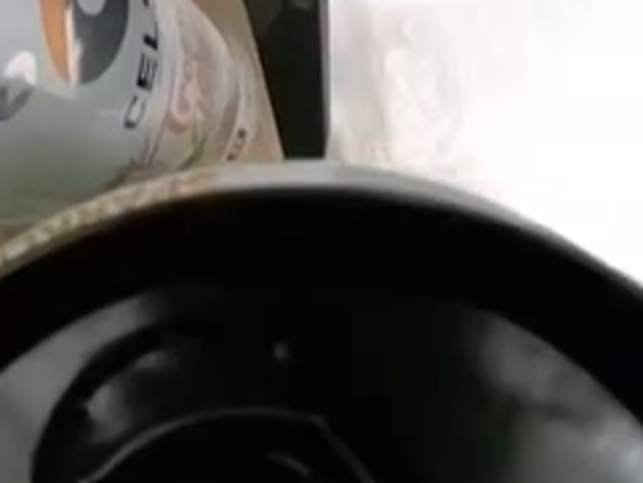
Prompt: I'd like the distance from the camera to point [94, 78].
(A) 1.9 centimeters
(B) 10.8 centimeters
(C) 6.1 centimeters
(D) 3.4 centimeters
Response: (B)

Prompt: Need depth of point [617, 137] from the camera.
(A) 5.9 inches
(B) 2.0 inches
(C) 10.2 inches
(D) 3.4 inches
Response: (C)

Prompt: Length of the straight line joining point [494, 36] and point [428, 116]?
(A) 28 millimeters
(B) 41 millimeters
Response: (A)

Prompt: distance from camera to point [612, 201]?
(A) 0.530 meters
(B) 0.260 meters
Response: (B)

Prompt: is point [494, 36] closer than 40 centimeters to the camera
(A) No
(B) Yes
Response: (B)

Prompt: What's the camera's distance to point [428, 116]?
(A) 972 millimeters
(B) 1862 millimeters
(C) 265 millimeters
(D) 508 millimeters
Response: (C)

